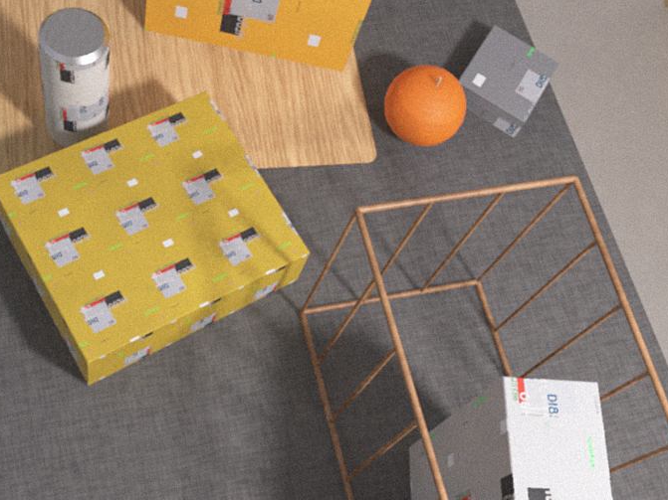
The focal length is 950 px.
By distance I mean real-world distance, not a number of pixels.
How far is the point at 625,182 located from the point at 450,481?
1.328 metres

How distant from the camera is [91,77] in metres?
0.720

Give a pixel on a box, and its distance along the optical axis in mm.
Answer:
(146, 234), 733 mm

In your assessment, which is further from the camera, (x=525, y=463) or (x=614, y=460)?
(x=614, y=460)

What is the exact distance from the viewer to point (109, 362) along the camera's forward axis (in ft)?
2.326

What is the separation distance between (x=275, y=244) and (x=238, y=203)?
0.045 m

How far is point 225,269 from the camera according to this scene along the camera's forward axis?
73.5 cm

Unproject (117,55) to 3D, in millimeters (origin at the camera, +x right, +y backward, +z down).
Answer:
(-199, -863, -179)

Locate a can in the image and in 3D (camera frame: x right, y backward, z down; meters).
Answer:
(75,75), at (-0.196, -0.710, -0.133)

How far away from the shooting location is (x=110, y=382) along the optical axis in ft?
2.422

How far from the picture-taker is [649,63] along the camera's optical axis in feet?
6.603

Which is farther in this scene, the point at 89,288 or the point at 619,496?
the point at 619,496

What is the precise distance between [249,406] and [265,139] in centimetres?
24.9

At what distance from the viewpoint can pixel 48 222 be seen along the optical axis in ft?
2.358

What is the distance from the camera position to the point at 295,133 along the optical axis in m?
0.870

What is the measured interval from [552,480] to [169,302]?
307mm

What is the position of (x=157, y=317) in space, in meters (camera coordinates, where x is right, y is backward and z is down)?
(-0.132, -0.707, 0.051)

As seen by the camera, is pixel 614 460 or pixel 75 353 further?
pixel 614 460

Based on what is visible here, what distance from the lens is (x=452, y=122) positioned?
0.850 m
